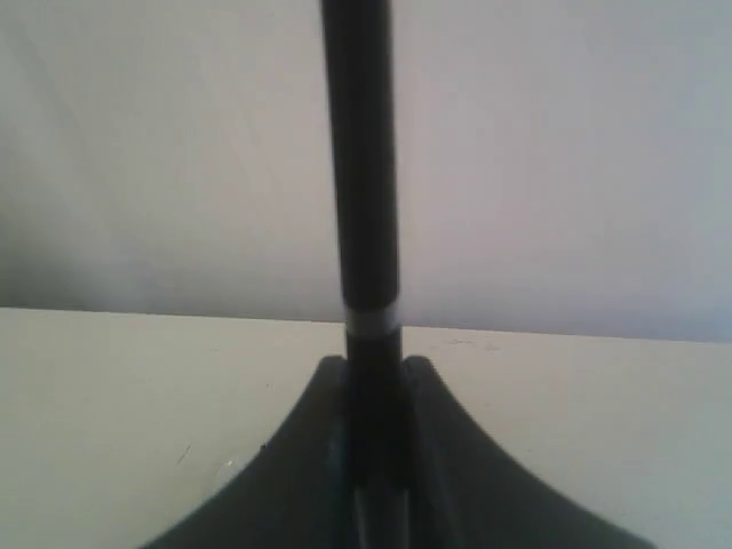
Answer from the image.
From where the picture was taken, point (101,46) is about 76.0 cm away.
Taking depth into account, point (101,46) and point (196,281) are 39.8 cm apart.
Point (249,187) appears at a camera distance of 82.8 cm.
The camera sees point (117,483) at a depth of 66.0 cm.
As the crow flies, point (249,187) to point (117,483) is 41.7 cm.
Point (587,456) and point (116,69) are 75.3 cm apart.
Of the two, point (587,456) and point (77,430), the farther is point (77,430).
